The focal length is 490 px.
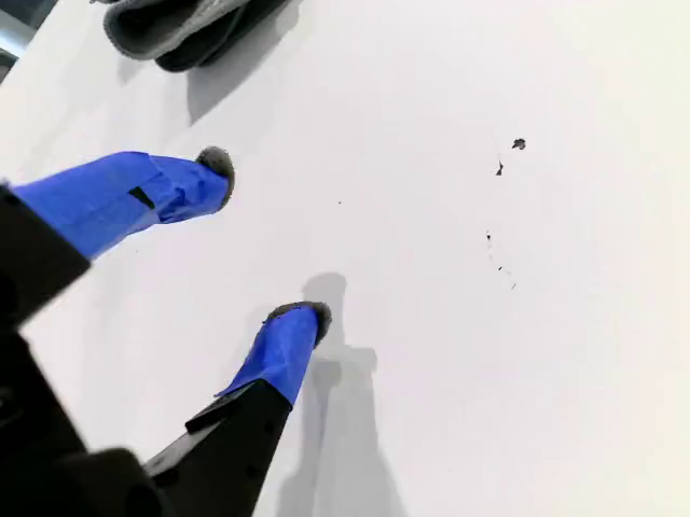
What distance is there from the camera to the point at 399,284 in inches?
5.71

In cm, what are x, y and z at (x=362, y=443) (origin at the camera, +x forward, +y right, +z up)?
(13.8, 0.4, -5.3)

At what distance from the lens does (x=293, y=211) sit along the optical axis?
0.183 metres

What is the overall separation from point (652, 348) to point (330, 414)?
8.7 centimetres

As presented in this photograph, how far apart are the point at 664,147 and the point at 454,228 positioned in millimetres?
53

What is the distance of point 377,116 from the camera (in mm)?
170

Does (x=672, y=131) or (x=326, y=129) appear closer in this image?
(x=672, y=131)

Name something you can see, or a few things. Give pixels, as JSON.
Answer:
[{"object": "towel", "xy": [174, 26]}]

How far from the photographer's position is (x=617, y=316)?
0.355 feet

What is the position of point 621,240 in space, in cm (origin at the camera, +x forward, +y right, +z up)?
(11.2, 6.2, 0.4)

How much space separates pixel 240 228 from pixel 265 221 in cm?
1.4

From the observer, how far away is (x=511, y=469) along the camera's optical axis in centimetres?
11.3

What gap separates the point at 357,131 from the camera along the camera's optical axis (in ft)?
0.572

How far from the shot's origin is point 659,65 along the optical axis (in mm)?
117

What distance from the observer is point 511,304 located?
0.123m

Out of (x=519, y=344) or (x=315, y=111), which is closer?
(x=519, y=344)

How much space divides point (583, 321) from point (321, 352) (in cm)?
7.8
